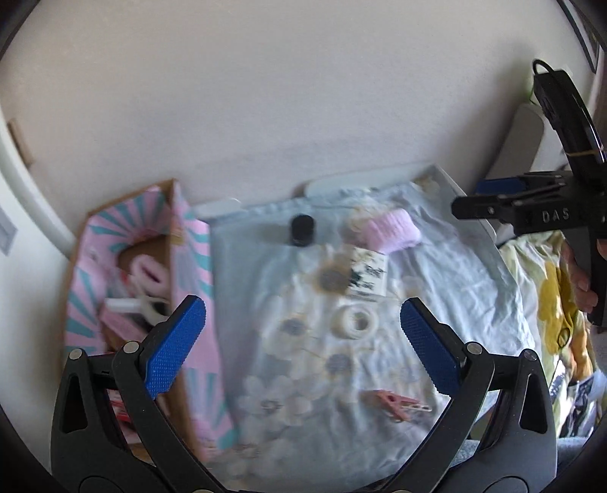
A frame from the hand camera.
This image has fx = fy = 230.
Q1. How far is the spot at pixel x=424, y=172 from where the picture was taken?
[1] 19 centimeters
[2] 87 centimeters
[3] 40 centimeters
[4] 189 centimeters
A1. 3

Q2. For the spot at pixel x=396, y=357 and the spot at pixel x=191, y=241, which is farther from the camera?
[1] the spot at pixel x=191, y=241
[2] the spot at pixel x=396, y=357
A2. 1

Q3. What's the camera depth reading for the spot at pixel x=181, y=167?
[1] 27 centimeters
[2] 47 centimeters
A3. 1

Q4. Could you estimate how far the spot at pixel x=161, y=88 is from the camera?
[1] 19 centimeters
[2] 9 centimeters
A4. 1

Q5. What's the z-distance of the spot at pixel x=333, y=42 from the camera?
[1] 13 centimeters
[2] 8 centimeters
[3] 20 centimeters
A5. 3

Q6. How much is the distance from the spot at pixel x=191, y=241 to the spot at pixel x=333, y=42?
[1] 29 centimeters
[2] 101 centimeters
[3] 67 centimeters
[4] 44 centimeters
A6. 1

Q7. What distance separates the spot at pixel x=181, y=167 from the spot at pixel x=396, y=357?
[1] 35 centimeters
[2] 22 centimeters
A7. 1

